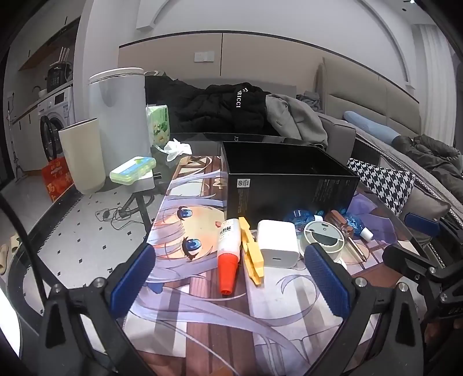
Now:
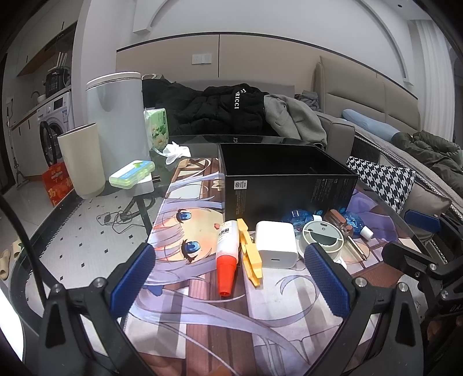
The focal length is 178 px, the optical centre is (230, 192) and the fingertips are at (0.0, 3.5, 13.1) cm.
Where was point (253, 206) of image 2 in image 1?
[255, 204]
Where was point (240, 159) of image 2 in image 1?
[243, 158]
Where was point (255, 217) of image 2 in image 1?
[257, 216]
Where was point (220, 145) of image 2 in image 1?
[223, 143]
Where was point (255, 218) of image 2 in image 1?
[257, 217]
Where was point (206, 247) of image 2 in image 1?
[207, 245]
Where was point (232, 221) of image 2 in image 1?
[234, 219]
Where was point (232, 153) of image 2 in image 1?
[234, 151]
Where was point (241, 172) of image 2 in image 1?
[244, 170]
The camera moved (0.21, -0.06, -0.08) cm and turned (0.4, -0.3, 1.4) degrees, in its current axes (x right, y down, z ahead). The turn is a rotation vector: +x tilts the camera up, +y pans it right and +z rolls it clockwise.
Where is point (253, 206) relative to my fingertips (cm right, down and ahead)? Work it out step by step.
Match in image 1: (255, 204)
Lens distortion: small
Without the rotation = (255, 204) rotated by (-0.4, 0.3, -1.4) degrees = (256, 205)
Parallax in x = 256 − 253 = 3 px, too small to triangulate
Depth ≈ 19.6 cm
Right of the camera = (x − centre x) × depth ÷ focal length = (253 − 230) × 19.6 ÷ 178 = 2.5 cm
Down from the camera = (y − centre y) × depth ÷ focal length = (206 − 192) × 19.6 ÷ 178 = 1.5 cm
Offset = (right, down, depth) − fingertips = (2.5, 1.5, 19.6) − (0.0, 3.5, 13.1) = (2.5, -2.0, 6.5) cm
Between the fingers? no
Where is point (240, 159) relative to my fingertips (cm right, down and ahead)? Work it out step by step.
Match in image 1: (243, 158)
Lens distortion: small
Without the rotation = (243, 158) rotated by (-0.4, 0.3, -1.4) degrees = (243, 159)
Parallax in x = 243 − 240 = 3 px, too small to triangulate
Depth ≈ 28.9 cm
Right of the camera = (x − centre x) × depth ÷ focal length = (240 − 230) × 28.9 ÷ 178 = 1.6 cm
Down from the camera = (y − centre y) × depth ÷ focal length = (159 − 192) × 28.9 ÷ 178 = -5.4 cm
Offset = (right, down, depth) − fingertips = (1.6, -5.4, 28.9) − (0.0, 3.5, 13.1) = (1.6, -8.9, 15.8) cm
Between the fingers? no
